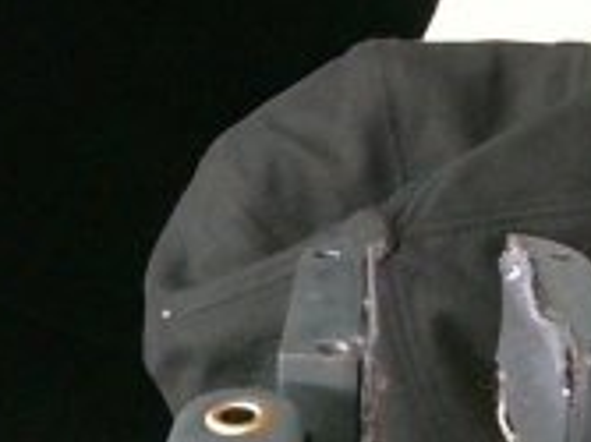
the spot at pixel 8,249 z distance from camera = 1.25 meters
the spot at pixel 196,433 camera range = 0.07 meters
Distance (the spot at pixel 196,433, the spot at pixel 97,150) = 1.27 meters
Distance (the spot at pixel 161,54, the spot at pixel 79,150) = 0.21 meters
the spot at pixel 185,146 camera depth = 1.37 meters
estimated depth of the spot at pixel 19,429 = 1.31 meters
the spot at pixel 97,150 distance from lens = 1.30 meters
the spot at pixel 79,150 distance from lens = 1.28 meters
